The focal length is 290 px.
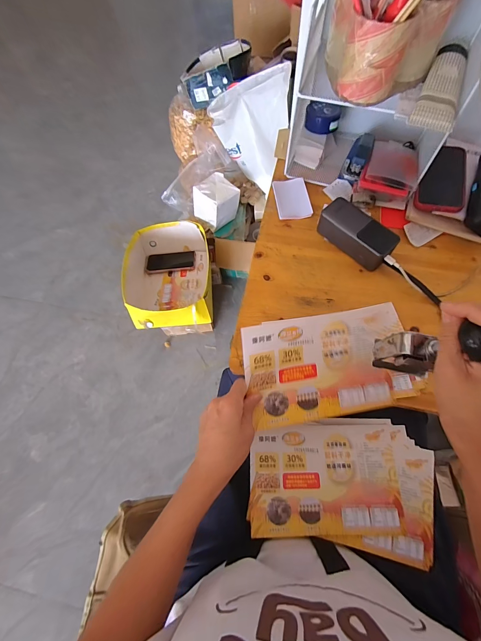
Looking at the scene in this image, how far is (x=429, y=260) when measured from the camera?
1.635 feet

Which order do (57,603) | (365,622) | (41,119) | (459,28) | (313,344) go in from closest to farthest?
(365,622)
(313,344)
(459,28)
(57,603)
(41,119)

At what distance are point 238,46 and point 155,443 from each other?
148.5 centimetres

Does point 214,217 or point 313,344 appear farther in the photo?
point 214,217

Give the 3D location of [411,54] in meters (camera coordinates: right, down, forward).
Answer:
(0.234, -0.363, 0.395)

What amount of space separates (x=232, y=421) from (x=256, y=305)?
8.16 inches

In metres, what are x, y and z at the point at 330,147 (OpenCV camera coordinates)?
(0.188, -0.359, 0.605)

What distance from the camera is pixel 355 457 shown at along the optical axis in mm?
429

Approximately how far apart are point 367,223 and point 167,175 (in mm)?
1043

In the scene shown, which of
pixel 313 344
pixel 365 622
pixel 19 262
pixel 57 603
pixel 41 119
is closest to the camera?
pixel 365 622

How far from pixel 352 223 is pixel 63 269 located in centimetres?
106.5

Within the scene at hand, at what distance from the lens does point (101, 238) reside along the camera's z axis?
1.138 meters

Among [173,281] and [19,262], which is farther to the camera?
[19,262]

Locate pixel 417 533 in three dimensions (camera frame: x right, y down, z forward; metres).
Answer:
(0.236, 0.284, 0.385)

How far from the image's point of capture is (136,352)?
1.000 m

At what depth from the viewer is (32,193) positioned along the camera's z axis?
1442mm

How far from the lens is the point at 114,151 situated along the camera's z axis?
129.5 cm

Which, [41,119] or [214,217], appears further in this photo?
[41,119]

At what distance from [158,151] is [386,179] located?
109.8 centimetres

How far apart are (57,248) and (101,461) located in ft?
2.571

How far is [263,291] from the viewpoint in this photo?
0.492 m

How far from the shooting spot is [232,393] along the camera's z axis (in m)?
0.356

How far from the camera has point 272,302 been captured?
0.486 m
